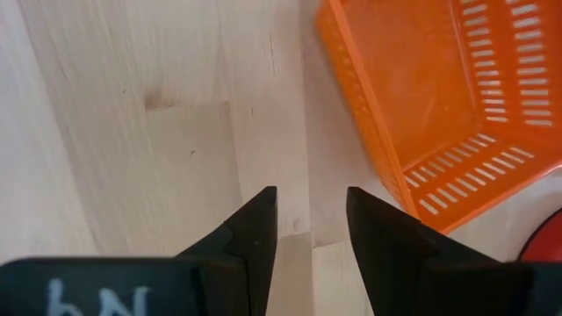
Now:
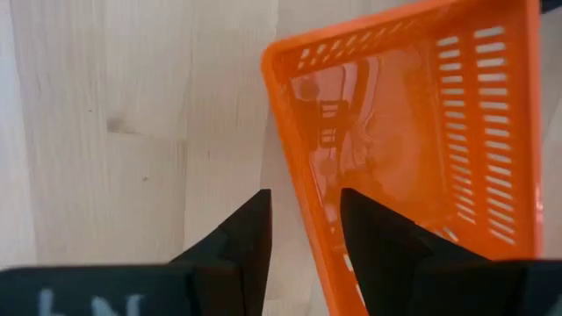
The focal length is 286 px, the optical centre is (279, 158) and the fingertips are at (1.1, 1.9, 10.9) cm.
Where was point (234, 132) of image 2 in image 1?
[274, 83]
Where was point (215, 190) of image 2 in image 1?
[264, 147]
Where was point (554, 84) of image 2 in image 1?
out of view
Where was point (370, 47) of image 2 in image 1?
out of view
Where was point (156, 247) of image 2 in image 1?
[215, 217]
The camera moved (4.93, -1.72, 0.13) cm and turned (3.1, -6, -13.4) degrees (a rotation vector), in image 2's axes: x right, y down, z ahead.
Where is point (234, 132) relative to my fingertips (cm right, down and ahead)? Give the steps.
In image 1: (274, 83)
Lens distortion: small
Corrected for the turn = (274, 83) rotated by (-3.1, 6, 13.4) degrees = (319, 103)
Shift in x = 319 - 234 = 85 px
Pixels from centre = 319 - 279 = 40 px
Depth = (focal length · move right - pixels from centre · move ahead) / shift = (286 · 4.93 - 40 · 0.13) / 85 = (1409.98 - 5.2) / 85 = 1404.78 / 85 = 16.5 cm
Right of the camera = (x - centre x) · depth / focal length = (234 - 279) · 16.5 / 286 = -2.6 cm
Down from the camera = (y - centre y) · depth / focal length = (132 - 158) · 16.5 / 286 = -1.5 cm
Offset = (right, down, depth) - fingertips = (-2.6, -1.5, 16.5) - (1.1, 1.9, 10.9) = (-3.7, -3.4, 5.6) cm
Is that point where the fingertips would close? no
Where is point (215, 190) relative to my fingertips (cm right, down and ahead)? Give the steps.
In image 1: (264, 147)
Lens distortion: small
Corrected for the turn = (264, 147) rotated by (-3.1, 6, 13.4) degrees = (295, 163)
Shift in x = 295 - 215 = 80 px
Pixels from centre = 295 - 279 = 16 px
Depth = (focal length · move right - pixels from centre · move ahead) / shift = (286 · 4.93 - 16 · 0.13) / 80 = (1409.98 - 2.08) / 80 = 1407.9 / 80 = 17.6 cm
Right of the camera = (x - centre x) · depth / focal length = (215 - 279) · 17.6 / 286 = -3.9 cm
Down from the camera = (y - centre y) · depth / focal length = (190 - 158) · 17.6 / 286 = 2.0 cm
Offset = (right, down, depth) - fingertips = (-3.9, 2.0, 17.6) - (1.1, 1.9, 10.9) = (-5.0, 0.1, 6.7) cm
Is that point where the fingertips would close? no
